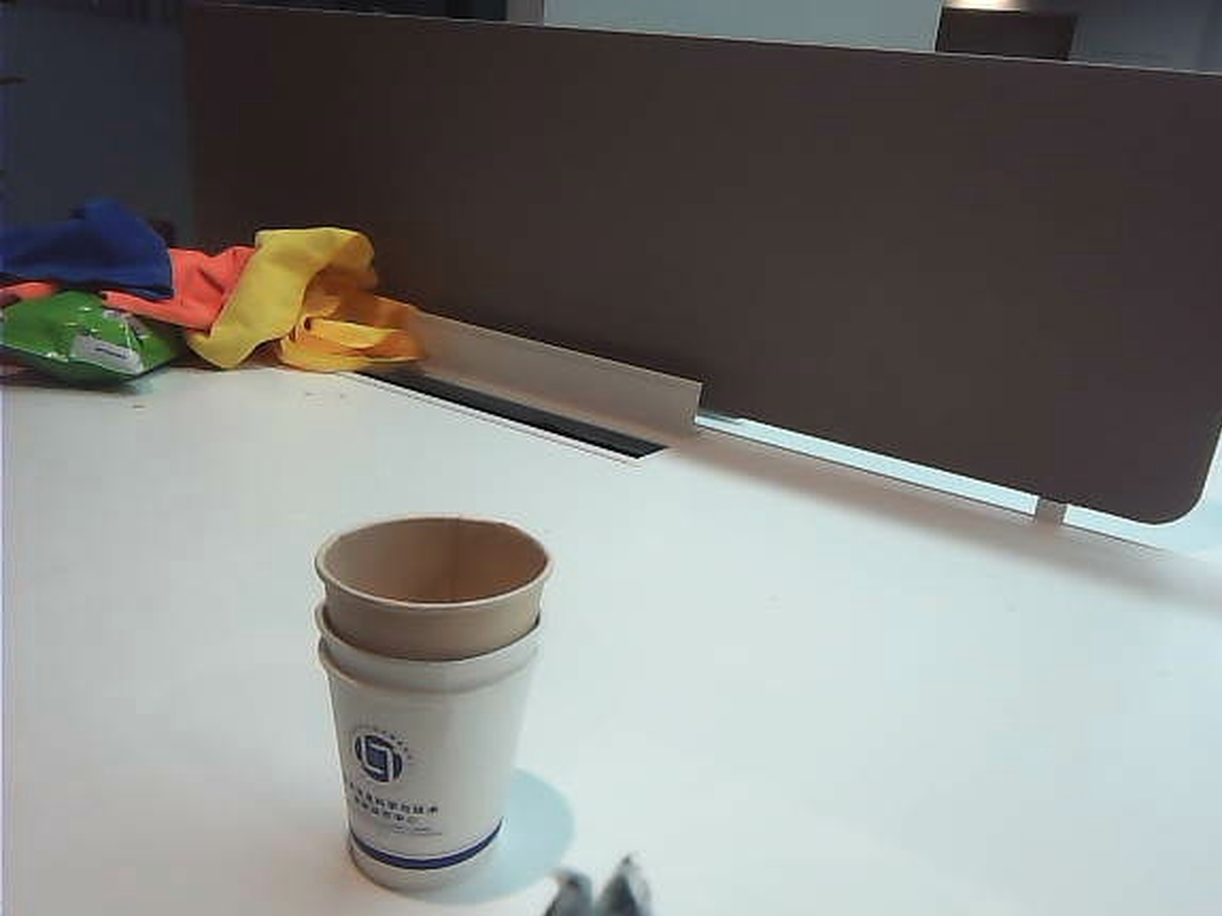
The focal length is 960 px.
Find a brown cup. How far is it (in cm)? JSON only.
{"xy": [417, 585], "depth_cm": 36.1}
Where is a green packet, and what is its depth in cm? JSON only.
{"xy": [64, 334], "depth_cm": 81.6}
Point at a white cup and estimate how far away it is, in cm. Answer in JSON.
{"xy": [428, 732], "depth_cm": 31.3}
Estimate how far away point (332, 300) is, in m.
1.026
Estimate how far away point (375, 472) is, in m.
0.728
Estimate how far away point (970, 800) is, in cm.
43.2
